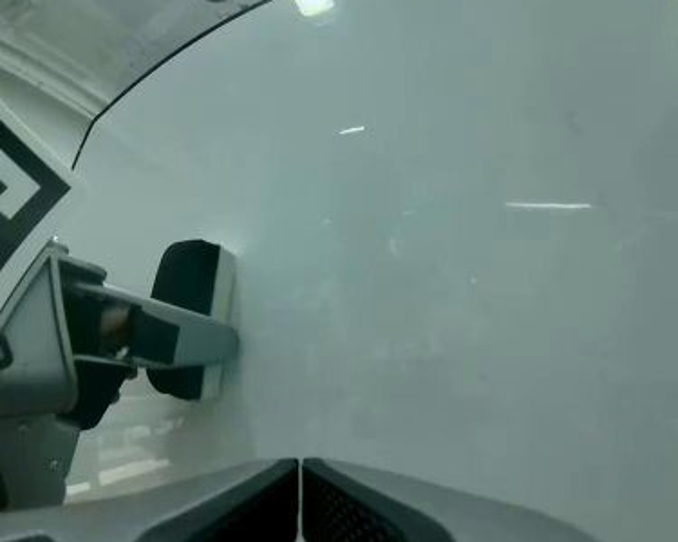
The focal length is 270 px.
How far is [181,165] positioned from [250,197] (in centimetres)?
12.0

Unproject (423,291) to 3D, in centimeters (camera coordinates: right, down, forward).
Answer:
(4.5, 1.0, 14.6)

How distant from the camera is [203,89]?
0.299 m

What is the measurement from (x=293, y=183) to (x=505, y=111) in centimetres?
15.4

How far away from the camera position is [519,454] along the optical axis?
0.105m

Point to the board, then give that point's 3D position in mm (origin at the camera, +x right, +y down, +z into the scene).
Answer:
(525,228), at (102, -26, 141)

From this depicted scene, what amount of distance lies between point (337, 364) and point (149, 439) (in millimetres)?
178

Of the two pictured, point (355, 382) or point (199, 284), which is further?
point (199, 284)

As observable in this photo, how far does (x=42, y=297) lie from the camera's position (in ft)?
0.194

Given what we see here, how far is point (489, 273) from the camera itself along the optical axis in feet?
0.457

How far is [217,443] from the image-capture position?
0.484ft

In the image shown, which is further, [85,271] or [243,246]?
[243,246]

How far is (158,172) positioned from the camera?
10.61 inches

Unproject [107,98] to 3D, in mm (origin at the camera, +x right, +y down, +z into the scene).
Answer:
(-1402, -1200, 1290)

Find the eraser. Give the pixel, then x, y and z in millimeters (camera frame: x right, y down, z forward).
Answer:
(188,273), at (-104, -1, 174)

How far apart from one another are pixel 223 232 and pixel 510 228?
0.193m

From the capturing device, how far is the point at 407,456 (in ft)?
0.390

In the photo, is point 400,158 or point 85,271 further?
point 400,158

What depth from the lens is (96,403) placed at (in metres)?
0.089
